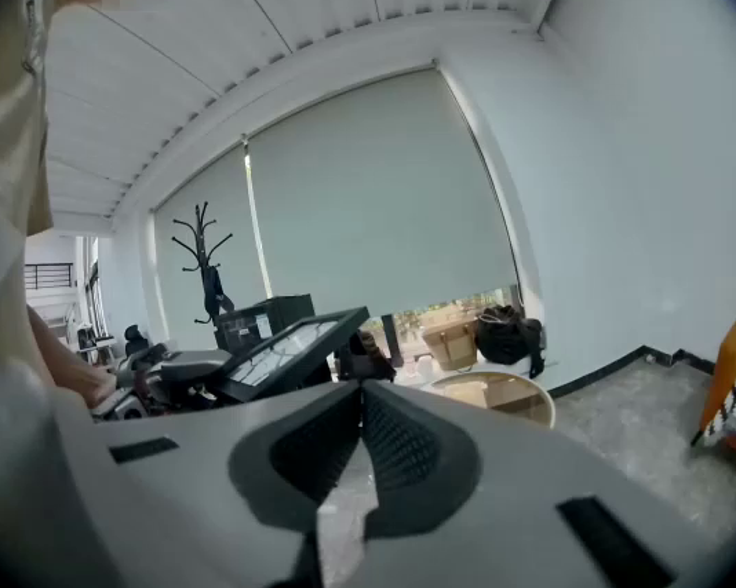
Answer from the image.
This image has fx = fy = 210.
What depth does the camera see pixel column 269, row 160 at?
140.8 centimetres

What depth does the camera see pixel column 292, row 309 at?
99.0 centimetres

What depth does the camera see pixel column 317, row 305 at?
142.7 centimetres

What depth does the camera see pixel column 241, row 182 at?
147.7 centimetres

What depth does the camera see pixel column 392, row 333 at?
138.2 centimetres

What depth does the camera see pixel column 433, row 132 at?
116.5 centimetres

